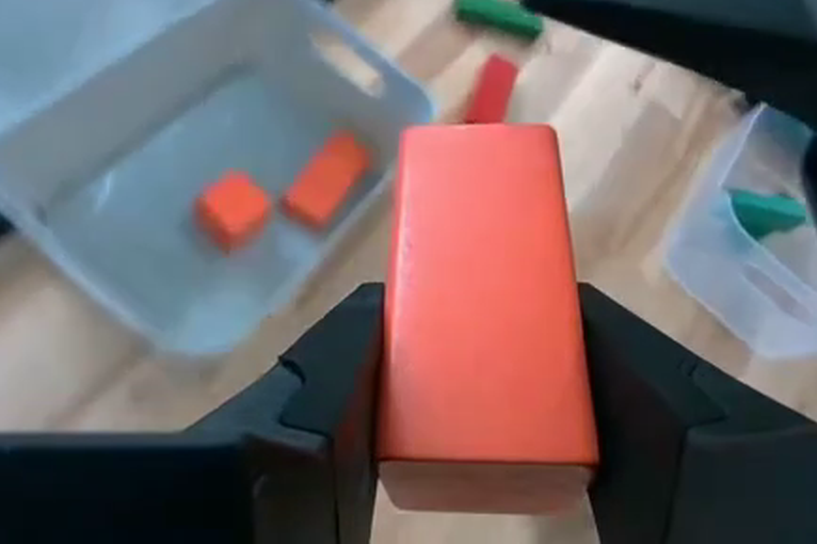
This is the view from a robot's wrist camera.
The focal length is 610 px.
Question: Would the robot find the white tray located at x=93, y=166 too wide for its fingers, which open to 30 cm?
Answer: no

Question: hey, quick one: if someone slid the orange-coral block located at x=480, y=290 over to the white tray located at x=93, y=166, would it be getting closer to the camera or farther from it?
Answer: farther

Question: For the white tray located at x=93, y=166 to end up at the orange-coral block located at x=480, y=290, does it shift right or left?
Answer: right

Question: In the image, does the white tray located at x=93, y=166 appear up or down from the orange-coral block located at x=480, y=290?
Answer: up

